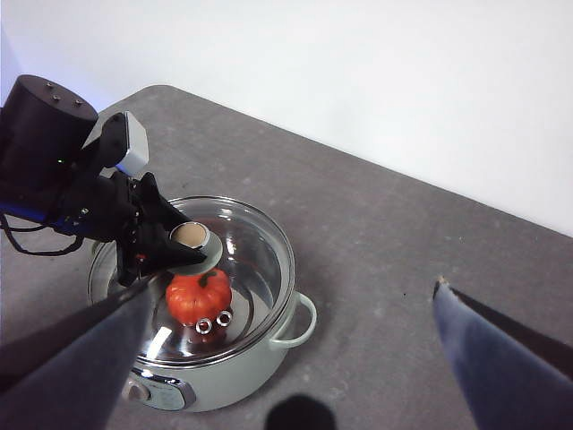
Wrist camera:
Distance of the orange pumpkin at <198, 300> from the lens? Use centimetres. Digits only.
48.8
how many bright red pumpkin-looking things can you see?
there's just one.
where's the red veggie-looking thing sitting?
inside the silver pot
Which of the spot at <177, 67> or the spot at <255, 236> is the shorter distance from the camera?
spot at <255, 236>
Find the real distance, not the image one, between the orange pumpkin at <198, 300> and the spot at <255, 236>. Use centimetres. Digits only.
11.3
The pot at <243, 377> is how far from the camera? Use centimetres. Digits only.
44.8
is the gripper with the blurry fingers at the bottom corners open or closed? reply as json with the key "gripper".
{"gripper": "open"}
